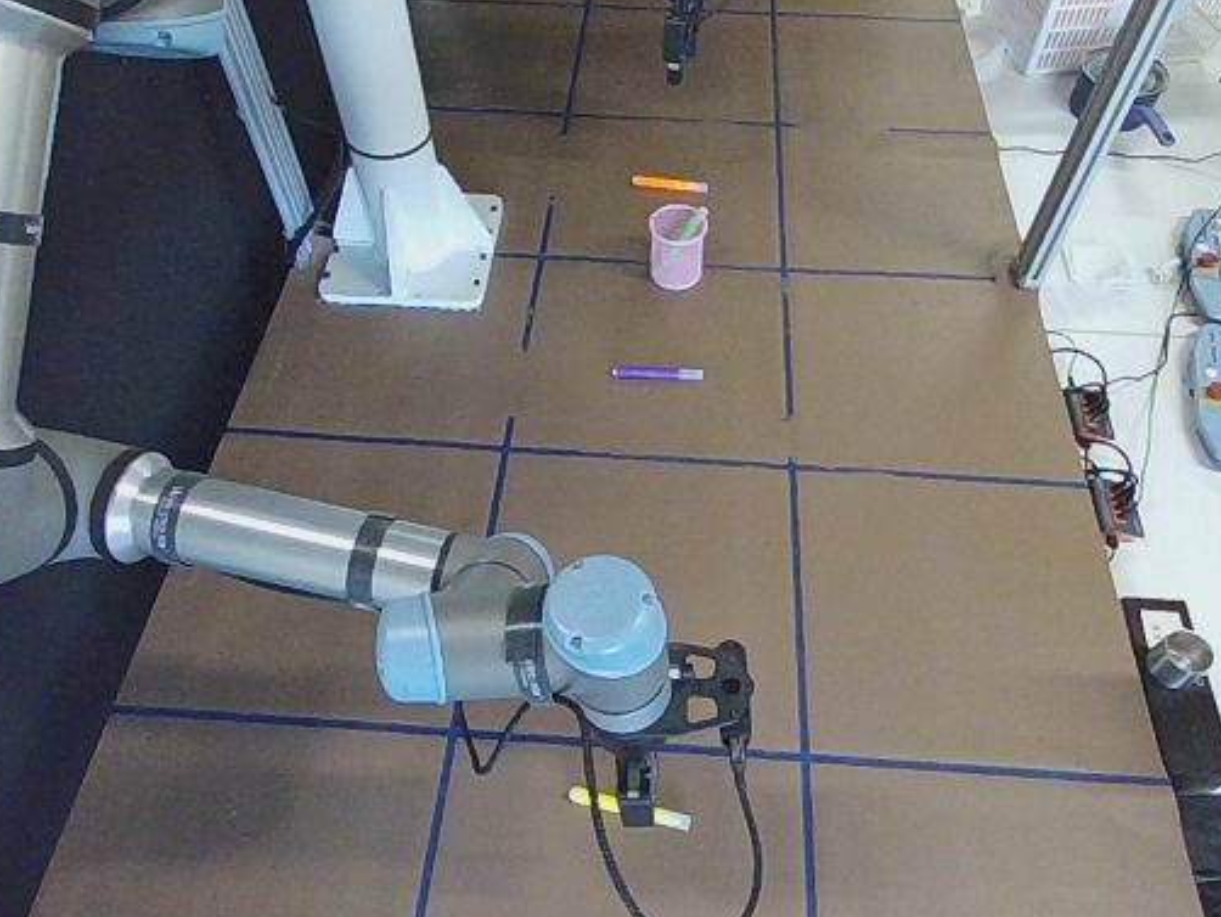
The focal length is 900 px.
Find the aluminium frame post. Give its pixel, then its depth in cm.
(1105, 130), 120.1 cm
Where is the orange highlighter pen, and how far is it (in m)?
(650, 181), 1.587 m
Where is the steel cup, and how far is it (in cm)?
(1178, 657), 108.6 cm
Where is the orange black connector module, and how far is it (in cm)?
(1088, 407), 138.7 cm
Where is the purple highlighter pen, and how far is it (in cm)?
(665, 373), 132.9 cm
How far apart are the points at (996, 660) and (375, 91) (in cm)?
107.1
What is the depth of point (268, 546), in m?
0.72
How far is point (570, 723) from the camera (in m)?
1.03
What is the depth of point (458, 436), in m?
1.27
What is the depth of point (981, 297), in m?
1.43
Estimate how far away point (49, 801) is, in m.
1.09
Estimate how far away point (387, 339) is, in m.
1.38
